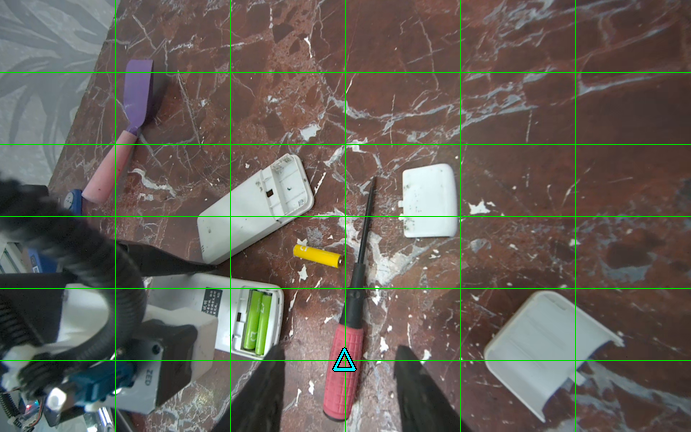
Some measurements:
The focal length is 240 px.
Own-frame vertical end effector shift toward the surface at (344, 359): Down.
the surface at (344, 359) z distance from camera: 165 mm.
